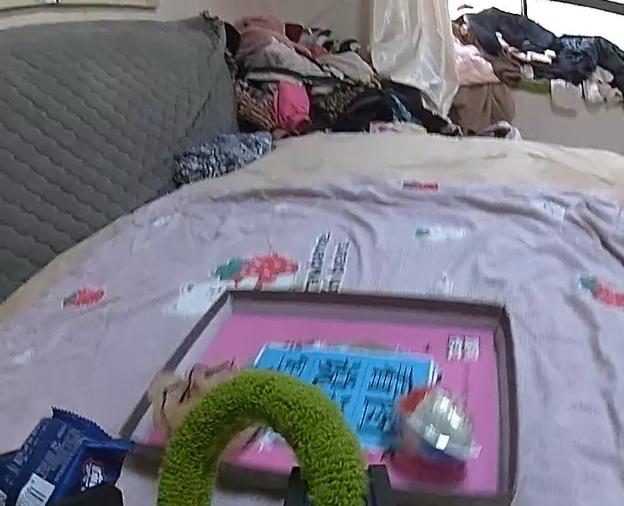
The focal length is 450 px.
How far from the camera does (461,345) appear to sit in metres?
0.40

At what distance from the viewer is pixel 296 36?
6.564ft

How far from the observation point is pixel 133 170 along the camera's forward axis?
116.1 cm

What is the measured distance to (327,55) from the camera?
2.06 meters

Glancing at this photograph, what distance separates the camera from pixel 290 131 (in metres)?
1.75

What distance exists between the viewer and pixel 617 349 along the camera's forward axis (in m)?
0.36

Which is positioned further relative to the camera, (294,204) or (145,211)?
(145,211)

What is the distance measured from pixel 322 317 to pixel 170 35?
1.41 m

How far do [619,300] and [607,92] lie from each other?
96.00 inches

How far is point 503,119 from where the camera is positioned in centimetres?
241.5

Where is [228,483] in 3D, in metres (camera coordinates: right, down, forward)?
(-0.063, 0.163, 0.289)

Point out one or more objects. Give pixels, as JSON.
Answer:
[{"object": "fuzzy green ring", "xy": [266, 490]}]

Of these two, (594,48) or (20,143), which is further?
(594,48)

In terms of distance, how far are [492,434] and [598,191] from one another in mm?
845

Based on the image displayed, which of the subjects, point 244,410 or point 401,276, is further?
point 401,276

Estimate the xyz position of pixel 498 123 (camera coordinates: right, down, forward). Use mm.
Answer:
(1002, -770, 2283)

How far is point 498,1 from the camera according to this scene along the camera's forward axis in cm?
269.4

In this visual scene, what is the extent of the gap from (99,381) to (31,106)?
76.3 centimetres
